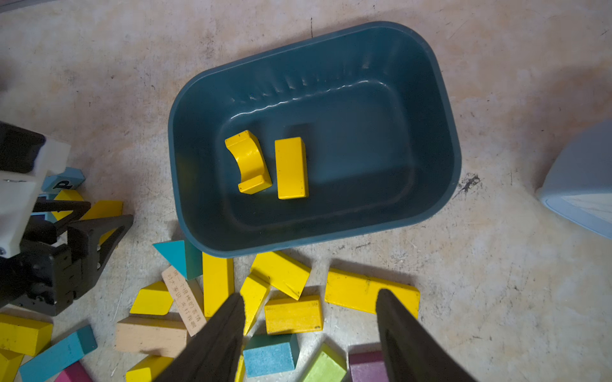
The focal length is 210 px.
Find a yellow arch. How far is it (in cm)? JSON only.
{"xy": [248, 161], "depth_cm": 23.6}
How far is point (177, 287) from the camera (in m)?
0.243
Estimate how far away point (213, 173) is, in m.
0.251
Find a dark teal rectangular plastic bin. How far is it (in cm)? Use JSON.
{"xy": [364, 149], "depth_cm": 23.8}
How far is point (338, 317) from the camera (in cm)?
23.1
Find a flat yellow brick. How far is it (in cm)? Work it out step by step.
Position in the image: (291, 169)
Opposite edges: (289, 138), (293, 198)
Span in pixels = sqrt((293 - 289)^2 + (198 - 138)^2) = 60 px
Physical span ≈ 5.8 cm
Distance = focal length * physical span / span in pixels = 210 * 5.8 / 60 = 20.3 cm
